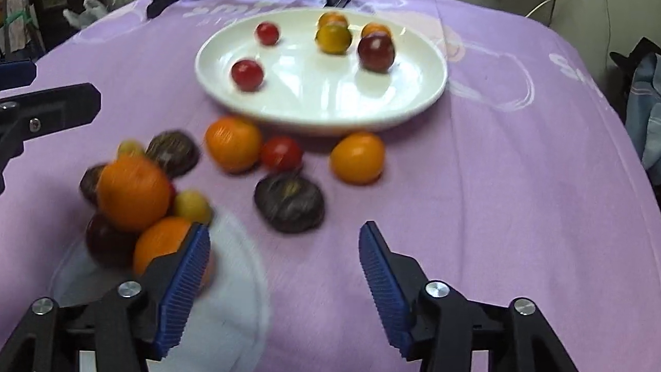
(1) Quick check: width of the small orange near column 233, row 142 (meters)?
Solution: 0.043
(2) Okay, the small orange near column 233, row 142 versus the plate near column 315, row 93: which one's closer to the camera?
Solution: small orange
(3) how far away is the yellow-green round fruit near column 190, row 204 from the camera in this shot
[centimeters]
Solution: 19.1
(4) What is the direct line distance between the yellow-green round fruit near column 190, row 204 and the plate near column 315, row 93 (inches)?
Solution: 6.5
